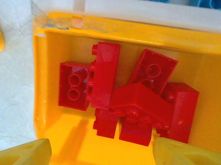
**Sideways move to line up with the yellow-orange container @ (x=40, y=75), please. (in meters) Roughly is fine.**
Roughly 0.06 meters left for the yellow-orange container @ (x=40, y=75).

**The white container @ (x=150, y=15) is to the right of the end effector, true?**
Yep

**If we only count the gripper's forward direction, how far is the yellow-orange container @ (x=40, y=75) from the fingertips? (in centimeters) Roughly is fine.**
The yellow-orange container @ (x=40, y=75) is 6 centimeters ahead.

